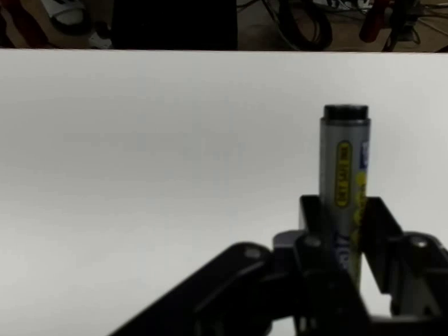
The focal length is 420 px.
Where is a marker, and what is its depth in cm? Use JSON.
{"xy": [346, 121], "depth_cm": 15.9}
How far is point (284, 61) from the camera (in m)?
0.434
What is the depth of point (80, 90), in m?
0.402
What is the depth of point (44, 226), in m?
0.348
